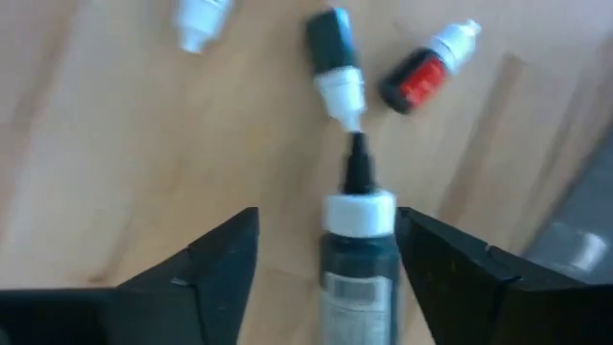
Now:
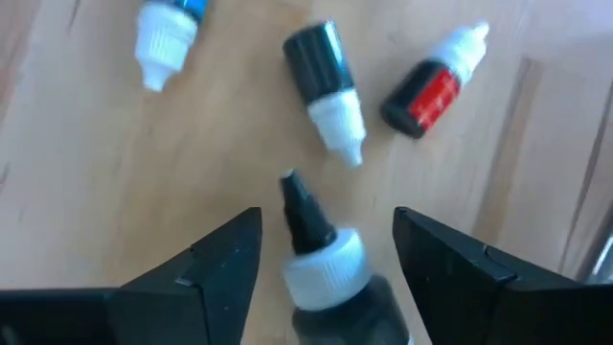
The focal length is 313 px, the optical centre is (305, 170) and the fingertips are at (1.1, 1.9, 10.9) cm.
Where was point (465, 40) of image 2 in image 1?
[456, 35]
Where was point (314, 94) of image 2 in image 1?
[322, 69]
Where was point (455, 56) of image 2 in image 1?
[446, 46]
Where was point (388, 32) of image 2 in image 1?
[394, 19]
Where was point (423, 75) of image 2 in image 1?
[417, 60]
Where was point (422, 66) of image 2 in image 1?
[418, 53]
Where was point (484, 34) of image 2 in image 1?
[473, 32]
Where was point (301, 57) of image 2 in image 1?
[315, 37]
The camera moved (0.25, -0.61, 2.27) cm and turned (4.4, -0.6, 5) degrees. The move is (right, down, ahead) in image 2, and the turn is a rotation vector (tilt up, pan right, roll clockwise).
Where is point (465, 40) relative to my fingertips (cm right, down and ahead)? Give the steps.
Match in image 1: (456, 35)
Lens distortion: small
With the camera's turn undone = (456, 35) rotated by (-4.4, 0.6, -5) degrees = (444, 50)
Shift in x = 444 − 465 = -21 px
Pixels from centre = 444 − 305 = 139 px
Depth = (focal length × move right − pixels from centre × move ahead) / shift = (313 × 0.25 − 139 × 2.27) / (-21) = (78.25 − 315.53) / (-21) = -237.28 / (-21) = 11.3 cm
Right of the camera = (x − centre x) × depth / focal length = (465 − 305) × 11.3 / 313 = 5.8 cm
Down from the camera = (y − centre y) × depth / focal length = (40 − 170) × 11.3 / 313 = -4.7 cm
From the fingertips = (right, down, depth) − fingertips = (5.8, -4.7, 11.3) − (1.1, 1.9, 10.9) = (4.7, -6.6, 0.4) cm
Is that point where the fingertips would close? no
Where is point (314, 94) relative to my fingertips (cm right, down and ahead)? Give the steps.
Match in image 1: (322, 69)
Lens distortion: small
With the camera's turn undone = (322, 69) rotated by (-4.4, 0.6, -5) degrees = (317, 94)
Shift in x = 317 − 314 = 3 px, too small to triangulate
Depth by eye ≈ 10.2 cm
Right of the camera = (x − centre x) × depth / focal length = (314 − 305) × 10.2 / 313 = 0.3 cm
Down from the camera = (y − centre y) × depth / focal length = (94 − 170) × 10.2 / 313 = -2.5 cm
From the fingertips = (right, down, depth) − fingertips = (0.3, -2.5, 10.2) − (1.1, 1.9, 10.9) = (-0.8, -4.4, -0.7) cm
Is that point where the fingertips would close? no
